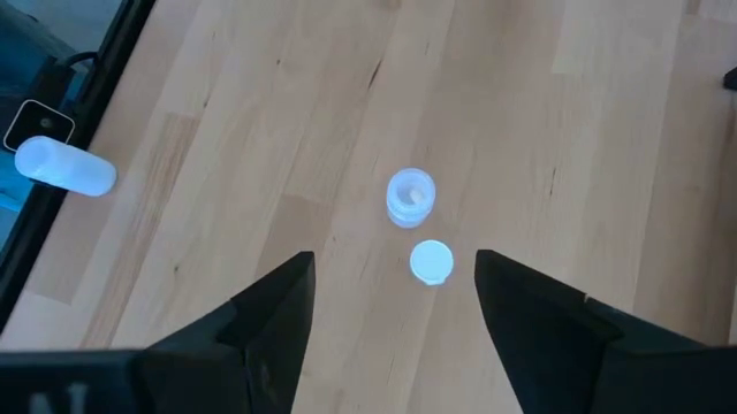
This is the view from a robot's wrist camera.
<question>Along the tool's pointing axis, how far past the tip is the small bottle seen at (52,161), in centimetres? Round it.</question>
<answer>17</answer>
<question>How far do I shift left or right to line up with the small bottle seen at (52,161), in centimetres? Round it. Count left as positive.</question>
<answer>24</answer>
